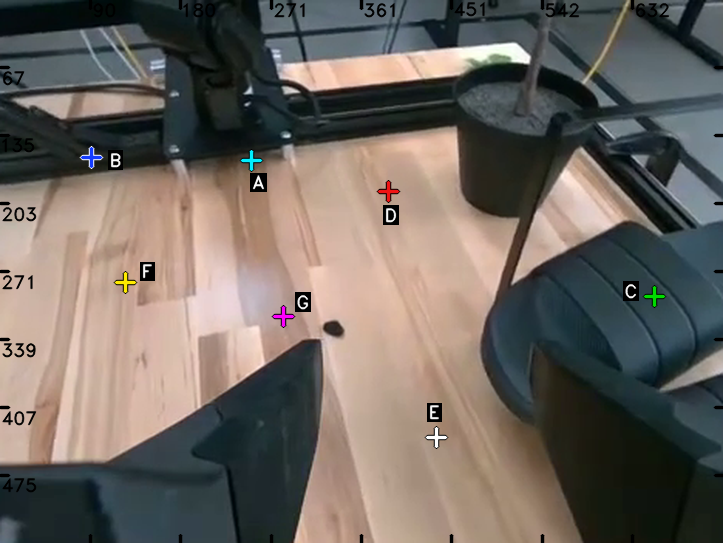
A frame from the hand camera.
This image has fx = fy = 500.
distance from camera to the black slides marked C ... 10.0 inches.
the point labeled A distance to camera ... 19.9 inches.
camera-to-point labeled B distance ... 18.8 inches.
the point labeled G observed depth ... 14.7 inches.
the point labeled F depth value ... 15.6 inches.
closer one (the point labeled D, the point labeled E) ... The point labeled E.
